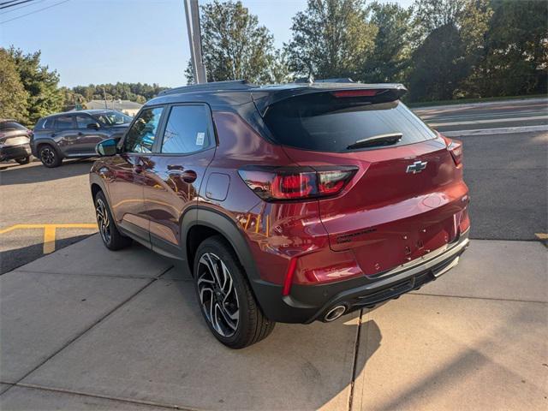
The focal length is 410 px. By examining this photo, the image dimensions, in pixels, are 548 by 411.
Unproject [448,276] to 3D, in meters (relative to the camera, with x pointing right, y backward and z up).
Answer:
(1.59, -3.71, -0.64)

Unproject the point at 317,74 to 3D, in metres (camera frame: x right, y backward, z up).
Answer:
(4.40, -41.47, 13.30)

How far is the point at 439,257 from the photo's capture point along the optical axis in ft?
8.70

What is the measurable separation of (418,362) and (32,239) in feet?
18.1

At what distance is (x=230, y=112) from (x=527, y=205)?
438cm

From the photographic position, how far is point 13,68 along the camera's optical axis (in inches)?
1196

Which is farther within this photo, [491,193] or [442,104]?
[442,104]

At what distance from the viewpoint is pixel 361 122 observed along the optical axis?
2.61 meters

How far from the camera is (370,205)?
7.66ft

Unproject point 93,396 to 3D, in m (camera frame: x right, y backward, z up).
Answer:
(-1.13, -2.55, -1.19)

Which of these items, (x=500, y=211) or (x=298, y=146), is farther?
(x=500, y=211)

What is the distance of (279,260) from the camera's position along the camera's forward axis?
2.27 m

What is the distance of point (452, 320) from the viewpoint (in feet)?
9.89

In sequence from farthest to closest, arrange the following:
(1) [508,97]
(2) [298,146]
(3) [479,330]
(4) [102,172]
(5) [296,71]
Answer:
(5) [296,71] > (1) [508,97] > (4) [102,172] > (3) [479,330] > (2) [298,146]

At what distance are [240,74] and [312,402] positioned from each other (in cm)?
4057

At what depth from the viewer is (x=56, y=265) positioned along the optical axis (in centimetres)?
477

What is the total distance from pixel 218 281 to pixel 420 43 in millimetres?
39107

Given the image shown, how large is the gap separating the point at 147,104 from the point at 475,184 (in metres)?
5.03

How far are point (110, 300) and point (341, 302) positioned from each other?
2422 mm

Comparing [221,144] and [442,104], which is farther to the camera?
[442,104]

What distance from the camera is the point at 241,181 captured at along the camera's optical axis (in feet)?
8.01

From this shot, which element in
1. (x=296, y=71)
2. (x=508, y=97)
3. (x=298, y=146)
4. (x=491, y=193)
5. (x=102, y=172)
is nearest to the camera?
(x=298, y=146)

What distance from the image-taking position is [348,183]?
7.43 ft
